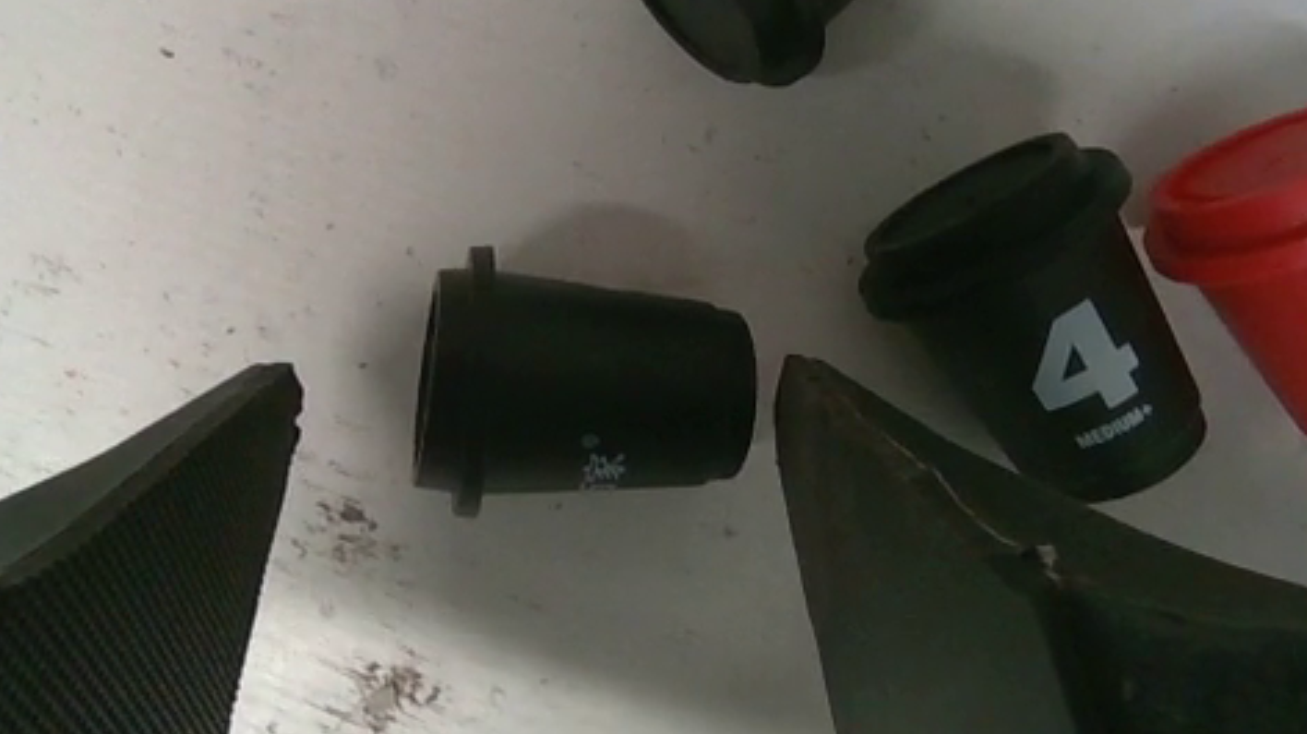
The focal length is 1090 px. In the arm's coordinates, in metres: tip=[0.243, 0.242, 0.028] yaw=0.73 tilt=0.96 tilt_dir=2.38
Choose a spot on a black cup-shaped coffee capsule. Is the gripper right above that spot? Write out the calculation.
Black cup-shaped coffee capsule: pixel (557, 383)
Spot straight below the gripper: (495, 396)
Gap right in the picture ~ 0.010 m
Gap up in the picture ~ 0.002 m
Picture right, in the arm's axes = (cos(yaw), sin(yaw)) = (cos(0.73), sin(0.73)) = (0.745, 0.667)
Picture up, in the arm's axes = (-sin(yaw), cos(yaw)) = (-0.667, 0.745)
Move = gap right * picture right + gap up * picture up = 0.010 * (0.745, 0.667) + 0.002 * (-0.667, 0.745) = (0.006, 0.008) m
New position = tip + move = (0.243, 0.242) + (0.006, 0.008) = (0.249, 0.250) m
Distance to move = sqrt(0.006**2 + 0.008**2) = 0.010 m
Lined up (within 0.02 m)? 0.010 < 0.02, so yes
